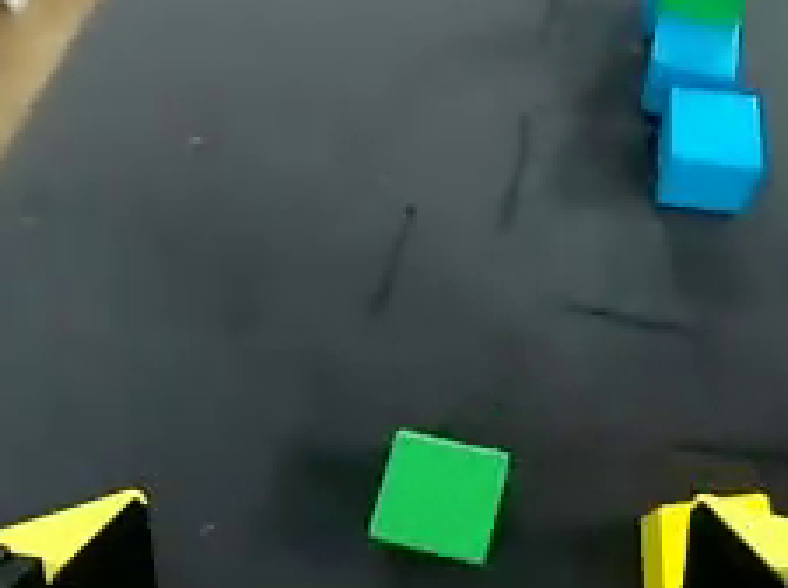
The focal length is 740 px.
> What would you say the width of the loose green cube is?
(A) 0.064 m
(B) 0.015 m
(C) 0.031 m
(D) 0.007 m
(C)
